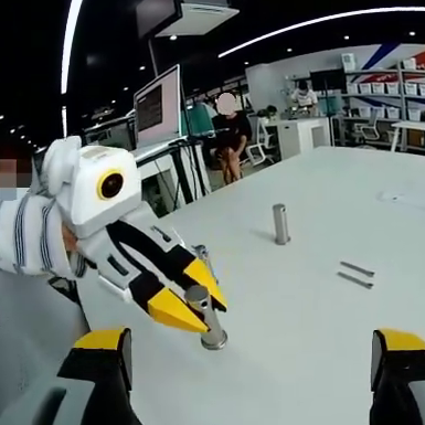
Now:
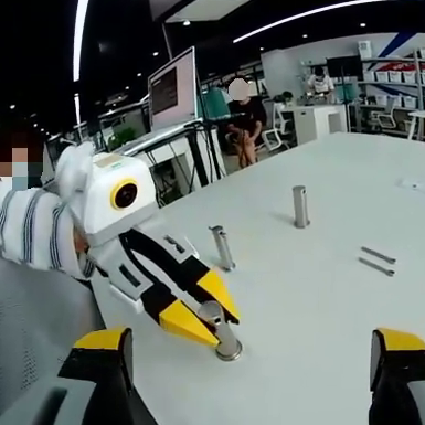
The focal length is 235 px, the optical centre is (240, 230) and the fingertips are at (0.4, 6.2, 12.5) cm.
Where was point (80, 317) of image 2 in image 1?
[71, 334]
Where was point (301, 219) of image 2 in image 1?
[282, 236]
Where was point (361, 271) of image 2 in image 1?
[341, 285]
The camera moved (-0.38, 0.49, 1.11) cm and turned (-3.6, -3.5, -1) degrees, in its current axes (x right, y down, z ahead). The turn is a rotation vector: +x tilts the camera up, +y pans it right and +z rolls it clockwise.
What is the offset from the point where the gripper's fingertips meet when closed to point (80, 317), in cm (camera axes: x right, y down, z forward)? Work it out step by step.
Match in image 1: (71, 334)
Lens distortion: too large to triangulate
Depth ≈ 25.6 cm
Right of the camera ≈ -22.4 cm
Down from the camera ≈ 12.1 cm
From the fingertips = (right, down, depth) - fingertips = (-22.4, 12.1, 25.6) - (0.4, 6.2, 12.5) = (-22.8, 5.9, 13.1) cm
Between the fingers? no
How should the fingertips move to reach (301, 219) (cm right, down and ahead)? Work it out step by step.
Match in image 1: (282, 236)
Lens distortion: small
Corrected for the turn = (282, 236) rotated by (3.6, 3.5, 1) degrees = (297, 222)
Disparity in x = 297 - 301 = -4 px, too small to triangulate
Depth ≈ 35.7 cm
Right of the camera ≈ 9.6 cm
Down from the camera ≈ -1.8 cm
From the fingertips = (right, down, depth) - fingertips = (9.6, -1.8, 35.7) - (0.4, 6.2, 12.5) = (9.2, -8.0, 23.2) cm
Between the fingers? no
